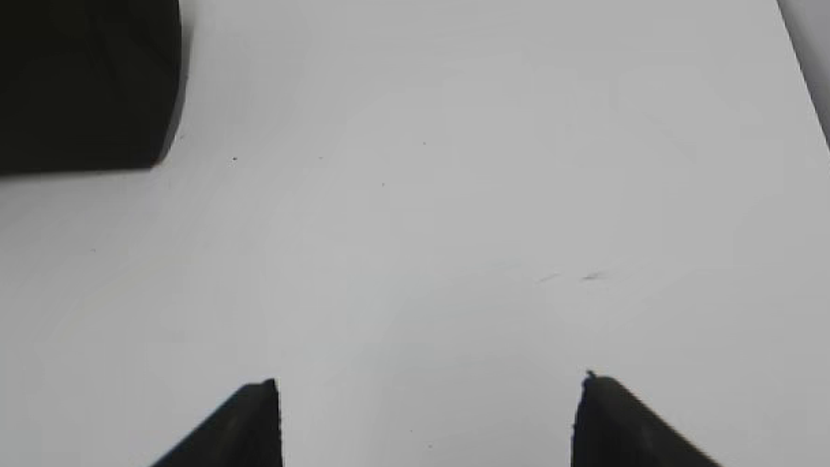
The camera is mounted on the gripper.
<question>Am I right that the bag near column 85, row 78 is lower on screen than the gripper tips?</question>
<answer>No</answer>
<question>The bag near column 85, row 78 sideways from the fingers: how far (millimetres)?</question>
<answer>Left 193mm</answer>
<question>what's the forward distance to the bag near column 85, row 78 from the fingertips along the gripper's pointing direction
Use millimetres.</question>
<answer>About 312mm</answer>
